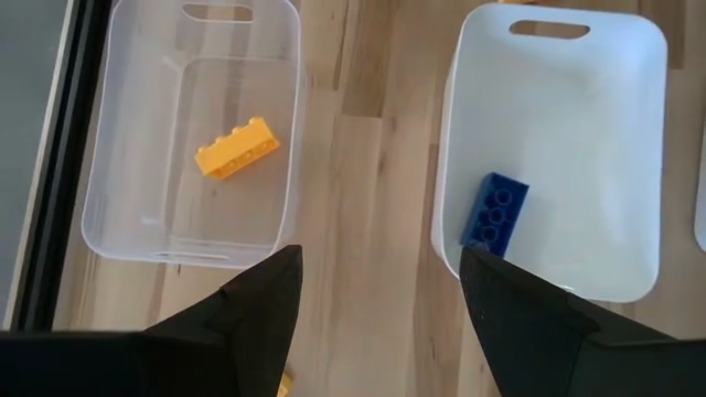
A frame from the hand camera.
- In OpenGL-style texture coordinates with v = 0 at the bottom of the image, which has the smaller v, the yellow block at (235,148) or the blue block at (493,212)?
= the blue block
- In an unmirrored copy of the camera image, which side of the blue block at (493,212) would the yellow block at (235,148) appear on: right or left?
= left
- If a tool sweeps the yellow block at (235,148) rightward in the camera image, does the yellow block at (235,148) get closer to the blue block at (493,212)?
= yes
